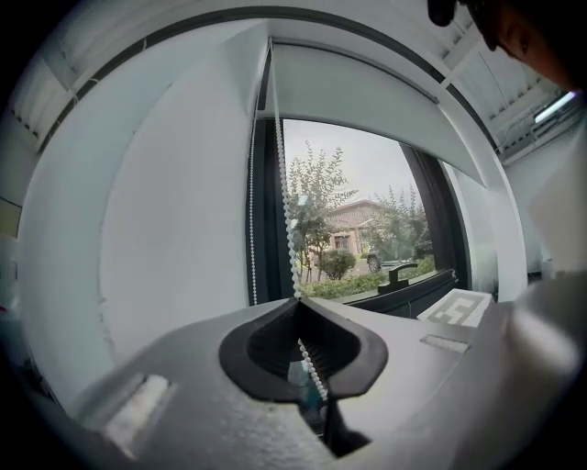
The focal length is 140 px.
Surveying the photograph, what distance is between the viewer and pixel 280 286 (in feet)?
0.908

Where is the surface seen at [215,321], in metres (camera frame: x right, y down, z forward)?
(-0.044, 0.050, 0.064)

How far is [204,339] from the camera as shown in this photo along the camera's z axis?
0.162 feet

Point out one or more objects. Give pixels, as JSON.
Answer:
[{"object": "roller blind", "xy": [367, 102]}, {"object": "strip light", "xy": [559, 106]}]

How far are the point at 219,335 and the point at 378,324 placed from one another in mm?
80

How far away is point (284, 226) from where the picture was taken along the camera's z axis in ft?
1.006

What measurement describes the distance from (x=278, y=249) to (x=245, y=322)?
0.749 feet

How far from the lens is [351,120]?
289 millimetres

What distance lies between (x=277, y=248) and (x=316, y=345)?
0.226 metres

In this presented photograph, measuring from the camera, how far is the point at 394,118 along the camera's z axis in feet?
1.029

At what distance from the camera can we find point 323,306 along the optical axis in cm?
8.8

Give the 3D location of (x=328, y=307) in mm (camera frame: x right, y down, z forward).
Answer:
(23, 50, 86)

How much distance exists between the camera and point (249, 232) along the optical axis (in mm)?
249

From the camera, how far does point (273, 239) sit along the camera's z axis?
29.6 centimetres
